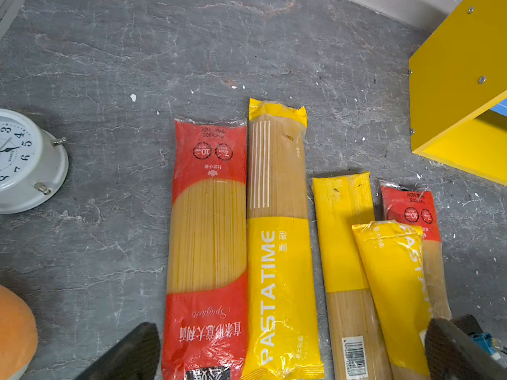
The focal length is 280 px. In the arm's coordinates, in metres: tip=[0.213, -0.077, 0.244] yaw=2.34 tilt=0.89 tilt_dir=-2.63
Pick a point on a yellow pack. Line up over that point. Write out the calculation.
Yellow pack: at (395, 289)
Spot straight below the gripper: (228, 316)
Offset right in the picture ~ 0.189 m
Offset up in the picture ~ 0.024 m
Picture right, in the arm's axes = (cos(yaw), sin(yaw)) = (cos(2.34), sin(2.34)) = (-0.696, 0.718)
Picture up, in the arm's axes = (-sin(yaw), cos(yaw)) = (-0.718, -0.696)
Move = offset right * picture right + offset up * picture up = 0.189 * (-0.696, 0.718) + 0.024 * (-0.718, -0.696) = (-0.149, 0.119) m
Goal = tip + move = (0.213, -0.077) + (-0.149, 0.119) = (0.064, 0.042) m
Length of the move = sqrt((-0.149)**2 + 0.119**2) = 0.191 m
Lined up to begin with (within 0.02 m)? 0.191 >= 0.02, so no
